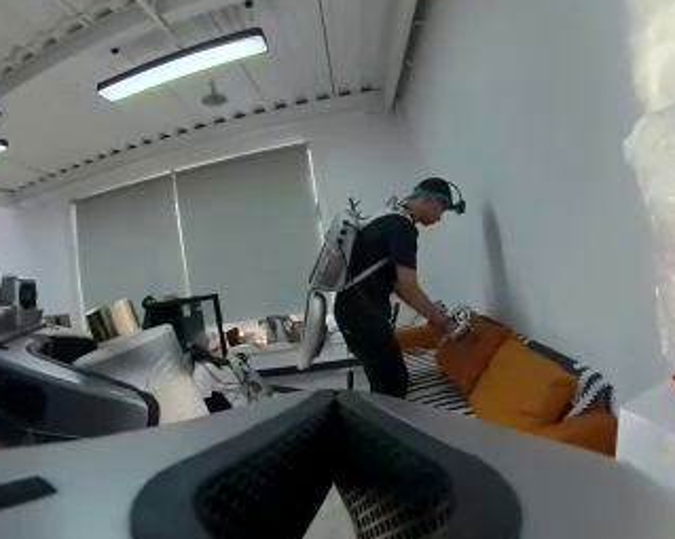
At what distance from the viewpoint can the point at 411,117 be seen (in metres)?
2.721

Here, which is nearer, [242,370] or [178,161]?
[242,370]

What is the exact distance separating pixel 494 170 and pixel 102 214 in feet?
14.030

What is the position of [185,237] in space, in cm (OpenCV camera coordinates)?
(-175.5, -34.6, 346.9)

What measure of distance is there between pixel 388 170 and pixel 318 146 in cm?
78.2

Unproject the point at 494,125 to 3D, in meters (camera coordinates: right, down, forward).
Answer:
(0.745, -0.675, 1.327)

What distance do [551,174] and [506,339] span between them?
31.94 inches

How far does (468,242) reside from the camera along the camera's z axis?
6.621ft

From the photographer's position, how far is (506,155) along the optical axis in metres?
1.290

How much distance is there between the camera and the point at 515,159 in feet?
4.011

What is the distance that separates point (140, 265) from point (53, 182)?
167.5 cm

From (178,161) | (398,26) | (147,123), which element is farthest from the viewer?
(178,161)

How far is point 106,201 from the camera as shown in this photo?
11.404ft

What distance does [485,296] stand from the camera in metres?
1.885

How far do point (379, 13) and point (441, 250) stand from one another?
1968mm

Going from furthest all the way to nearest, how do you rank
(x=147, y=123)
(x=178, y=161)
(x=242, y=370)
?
1. (x=178, y=161)
2. (x=147, y=123)
3. (x=242, y=370)

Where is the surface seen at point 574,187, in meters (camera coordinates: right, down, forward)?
(0.783, -0.260, 0.883)

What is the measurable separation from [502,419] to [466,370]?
0.480m

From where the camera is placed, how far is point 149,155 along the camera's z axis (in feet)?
10.720

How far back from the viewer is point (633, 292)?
2.304 feet

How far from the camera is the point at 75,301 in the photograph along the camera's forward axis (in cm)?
343.3

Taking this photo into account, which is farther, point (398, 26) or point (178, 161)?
point (178, 161)

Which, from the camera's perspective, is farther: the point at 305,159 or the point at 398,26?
the point at 305,159
